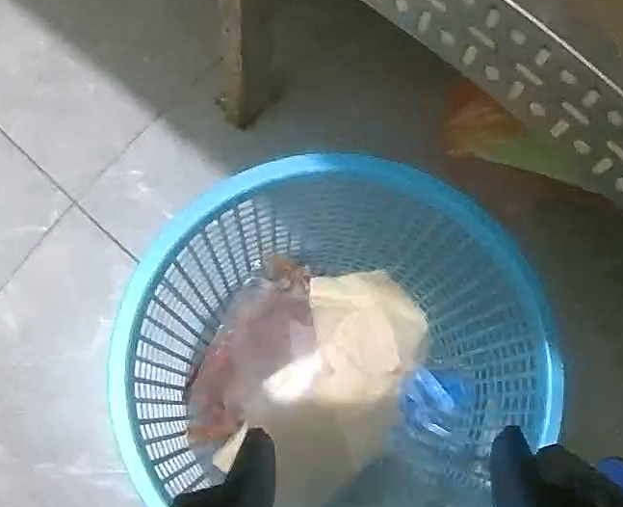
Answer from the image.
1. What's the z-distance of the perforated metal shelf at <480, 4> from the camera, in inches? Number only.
8.0
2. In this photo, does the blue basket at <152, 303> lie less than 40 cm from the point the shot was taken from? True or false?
true
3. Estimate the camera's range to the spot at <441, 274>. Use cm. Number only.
38.2
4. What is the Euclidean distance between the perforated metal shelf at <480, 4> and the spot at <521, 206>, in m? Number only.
0.377
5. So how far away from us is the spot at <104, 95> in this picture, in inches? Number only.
22.3
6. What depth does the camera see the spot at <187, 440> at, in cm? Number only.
38.1
